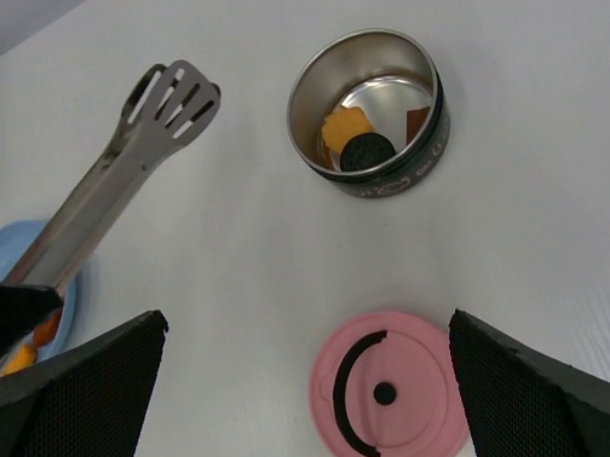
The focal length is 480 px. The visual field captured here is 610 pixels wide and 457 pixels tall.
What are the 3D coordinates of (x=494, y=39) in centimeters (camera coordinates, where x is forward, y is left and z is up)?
(38.7, -15.4, 15.4)

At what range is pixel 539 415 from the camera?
0.288 feet

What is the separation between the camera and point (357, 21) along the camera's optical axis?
453mm

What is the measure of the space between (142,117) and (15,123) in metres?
0.499

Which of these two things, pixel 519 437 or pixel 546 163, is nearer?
pixel 519 437

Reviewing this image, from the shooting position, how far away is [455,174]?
0.372 m

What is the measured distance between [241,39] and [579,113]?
1.111 feet

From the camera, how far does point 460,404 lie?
1.025ft

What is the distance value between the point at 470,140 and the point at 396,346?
17.1 centimetres

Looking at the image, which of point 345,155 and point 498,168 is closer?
point 498,168

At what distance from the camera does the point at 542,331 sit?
31.6 centimetres

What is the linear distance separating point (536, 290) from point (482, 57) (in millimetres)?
194

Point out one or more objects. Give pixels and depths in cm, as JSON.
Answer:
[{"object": "lid", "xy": [387, 395], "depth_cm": 33.5}]

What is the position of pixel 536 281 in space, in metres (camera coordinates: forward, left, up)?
(0.327, -0.163, -0.037)

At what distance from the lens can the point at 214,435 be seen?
0.407 metres

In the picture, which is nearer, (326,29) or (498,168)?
(498,168)

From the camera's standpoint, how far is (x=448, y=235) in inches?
14.28

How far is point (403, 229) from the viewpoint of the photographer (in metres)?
0.380
